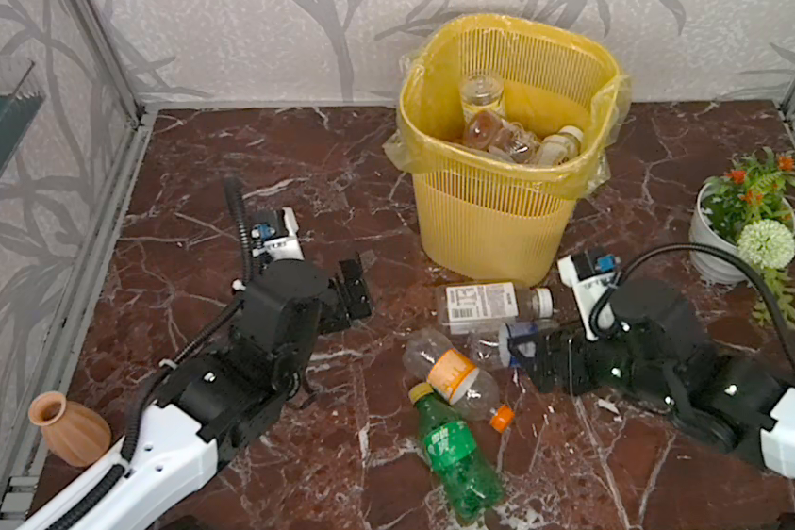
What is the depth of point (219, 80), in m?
1.236
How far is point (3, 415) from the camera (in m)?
0.904
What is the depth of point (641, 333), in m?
0.617
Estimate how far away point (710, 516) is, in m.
0.809
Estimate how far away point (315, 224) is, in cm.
107.8
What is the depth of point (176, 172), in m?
1.145
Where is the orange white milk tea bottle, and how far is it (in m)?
(558, 149), 0.929 m
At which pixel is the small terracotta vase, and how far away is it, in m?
(67, 425), 0.768 m
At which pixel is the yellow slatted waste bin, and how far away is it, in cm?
(488, 215), 84.3 cm
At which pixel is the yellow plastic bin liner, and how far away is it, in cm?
(524, 96), 99.9 cm
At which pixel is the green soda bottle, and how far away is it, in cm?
(475, 492), 77.3 cm
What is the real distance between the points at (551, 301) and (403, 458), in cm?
28.0
